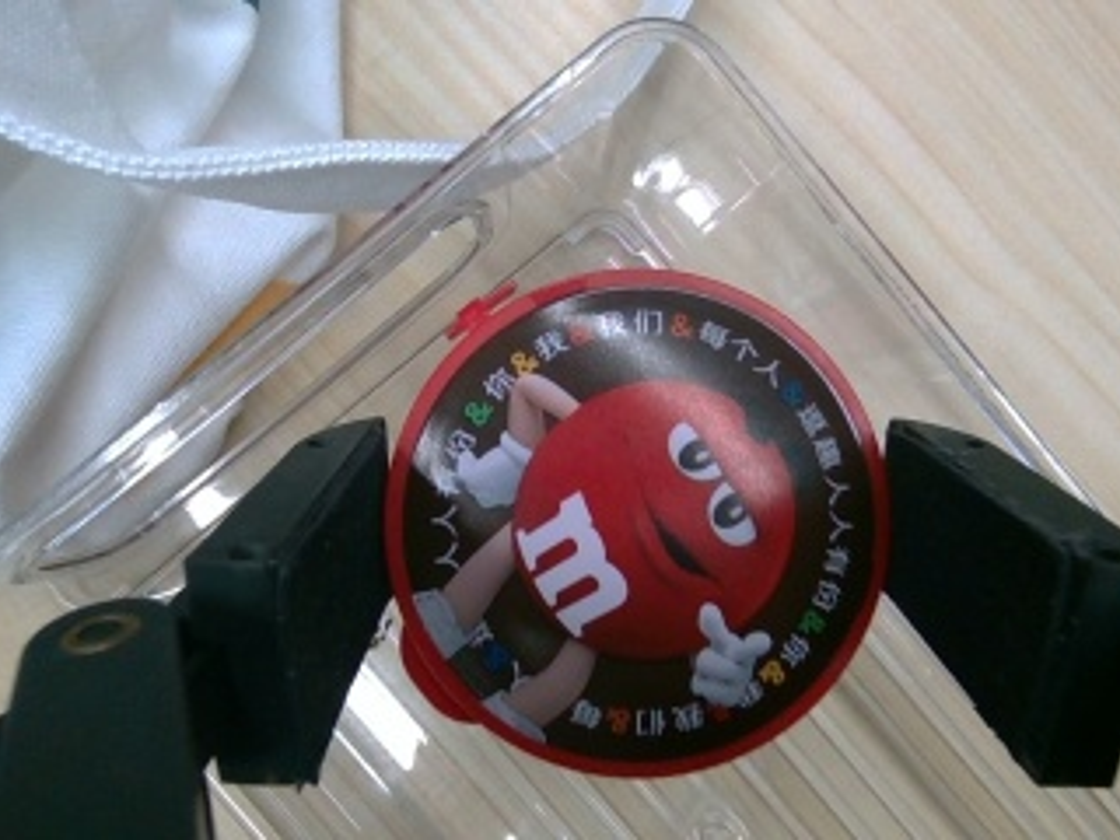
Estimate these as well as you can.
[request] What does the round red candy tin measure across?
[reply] The round red candy tin: about 2.0 inches.
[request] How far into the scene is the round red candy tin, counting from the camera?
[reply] Around 3.1 inches.
